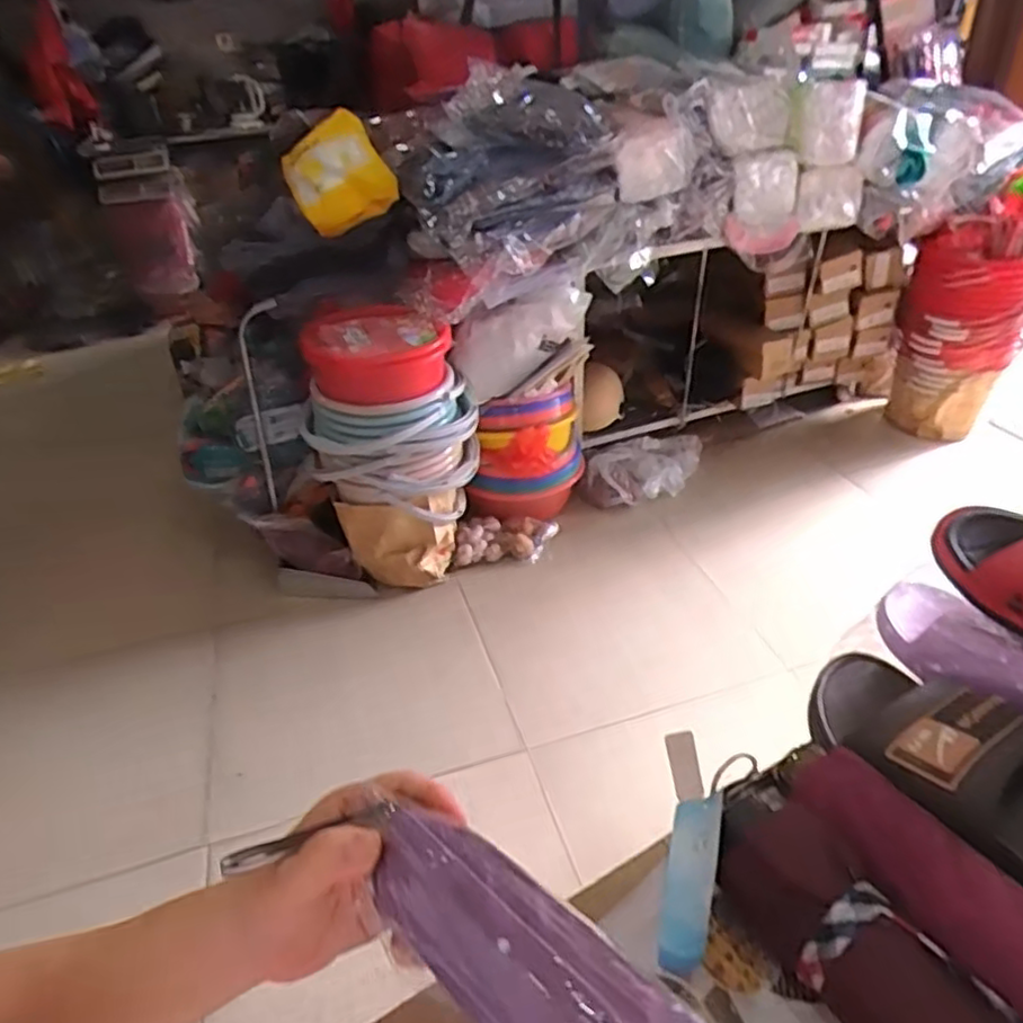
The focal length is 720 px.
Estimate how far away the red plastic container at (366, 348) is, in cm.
164.3
